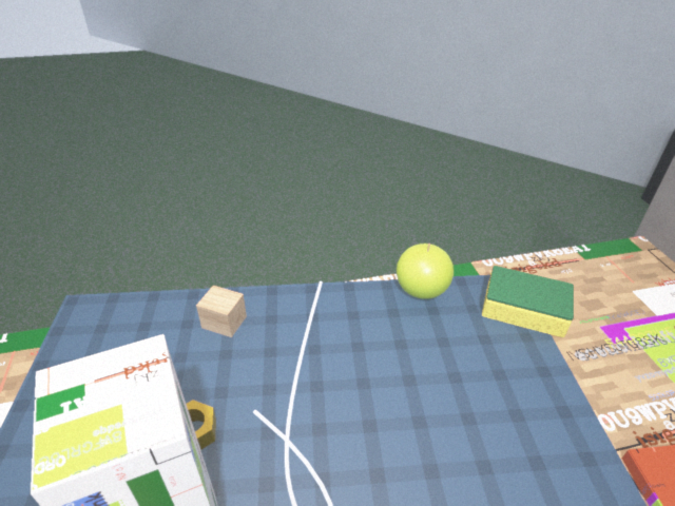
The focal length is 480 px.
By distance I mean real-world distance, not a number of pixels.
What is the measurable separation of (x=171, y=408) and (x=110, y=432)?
29 millimetres

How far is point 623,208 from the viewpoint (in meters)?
2.429

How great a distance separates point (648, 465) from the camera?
416 mm

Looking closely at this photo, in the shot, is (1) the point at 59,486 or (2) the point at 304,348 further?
(2) the point at 304,348

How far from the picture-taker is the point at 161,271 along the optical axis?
6.610 ft

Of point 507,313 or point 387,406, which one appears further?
point 507,313

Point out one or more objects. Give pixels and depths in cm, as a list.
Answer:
- sponge (529, 300): 54.1 cm
- block (222, 311): 52.0 cm

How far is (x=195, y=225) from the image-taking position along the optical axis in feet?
7.454

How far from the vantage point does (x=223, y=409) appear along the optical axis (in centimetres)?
46.8

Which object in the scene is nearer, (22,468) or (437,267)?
(22,468)

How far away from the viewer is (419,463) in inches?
16.89

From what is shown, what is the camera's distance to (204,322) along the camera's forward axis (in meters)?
0.540

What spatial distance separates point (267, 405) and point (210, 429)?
0.062 m

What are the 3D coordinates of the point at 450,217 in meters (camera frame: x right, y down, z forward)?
(0.551, -0.172, 2.345)

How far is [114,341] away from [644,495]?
20.97 inches

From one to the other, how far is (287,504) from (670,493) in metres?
0.316

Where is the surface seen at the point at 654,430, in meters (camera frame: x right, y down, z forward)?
(0.301, 0.169, 0.459)

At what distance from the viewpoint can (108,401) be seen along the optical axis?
0.244 m
